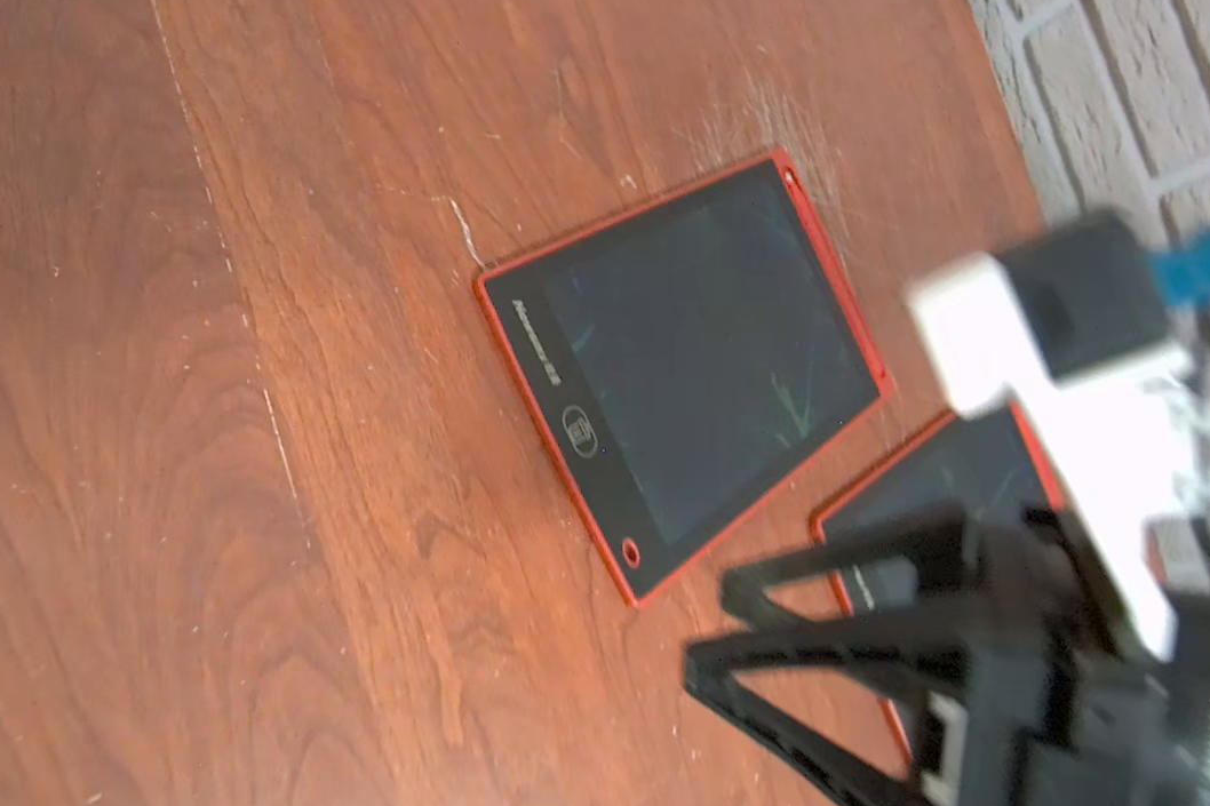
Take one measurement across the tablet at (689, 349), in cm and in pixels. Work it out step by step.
Physical size ≈ 14.0 cm
Edges: (628, 212), (758, 501)
Size in the image = √((758 - 628)² + (501 - 212)²) = 317 px
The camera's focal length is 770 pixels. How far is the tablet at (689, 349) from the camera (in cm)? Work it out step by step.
Distance from the camera = focal length · physical size / size in the image = 770 · 14.0 / 317 = 34.0 cm
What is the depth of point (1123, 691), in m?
0.160
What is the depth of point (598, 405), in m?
0.326
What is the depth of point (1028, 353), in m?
0.171
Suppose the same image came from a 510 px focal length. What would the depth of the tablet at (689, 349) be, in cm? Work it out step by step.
Distance from the camera = focal length · physical size / size in the image = 510 · 14.0 / 317 = 22.5 cm
